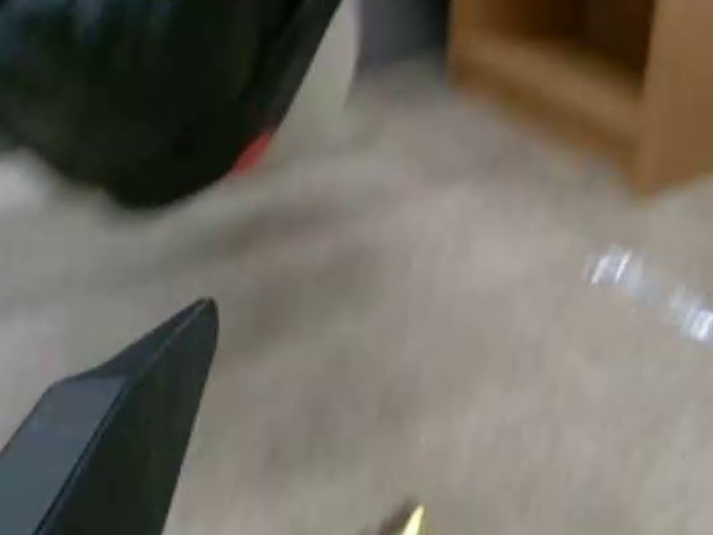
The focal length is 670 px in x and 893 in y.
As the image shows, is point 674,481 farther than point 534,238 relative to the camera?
No

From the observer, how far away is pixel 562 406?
0.512 meters

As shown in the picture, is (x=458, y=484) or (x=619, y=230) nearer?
(x=458, y=484)

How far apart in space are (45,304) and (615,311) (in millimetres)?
515

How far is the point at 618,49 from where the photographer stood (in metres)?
1.105

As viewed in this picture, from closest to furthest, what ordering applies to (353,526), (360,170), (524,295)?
(353,526), (524,295), (360,170)

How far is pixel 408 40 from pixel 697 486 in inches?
34.24

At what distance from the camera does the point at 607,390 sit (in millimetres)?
528

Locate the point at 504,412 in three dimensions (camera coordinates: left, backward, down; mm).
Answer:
(-114, -510, 83)

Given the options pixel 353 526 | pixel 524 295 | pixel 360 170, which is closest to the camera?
pixel 353 526

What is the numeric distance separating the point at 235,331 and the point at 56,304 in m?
0.163

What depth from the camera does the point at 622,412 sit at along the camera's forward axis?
50.8 centimetres

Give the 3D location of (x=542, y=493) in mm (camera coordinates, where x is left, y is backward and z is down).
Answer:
(-126, -448, 115)

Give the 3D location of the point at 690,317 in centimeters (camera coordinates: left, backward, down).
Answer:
(-31.5, -60.5, 3.6)

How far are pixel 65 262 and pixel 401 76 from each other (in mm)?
648

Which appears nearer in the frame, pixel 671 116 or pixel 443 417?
pixel 443 417

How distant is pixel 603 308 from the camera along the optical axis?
0.618m

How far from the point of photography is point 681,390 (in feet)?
1.729

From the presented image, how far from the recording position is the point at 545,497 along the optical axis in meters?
0.444

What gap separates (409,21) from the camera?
1.183 metres

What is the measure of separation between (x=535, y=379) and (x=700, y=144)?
1.520 feet

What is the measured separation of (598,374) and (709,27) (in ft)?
1.425

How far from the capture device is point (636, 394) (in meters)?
0.522
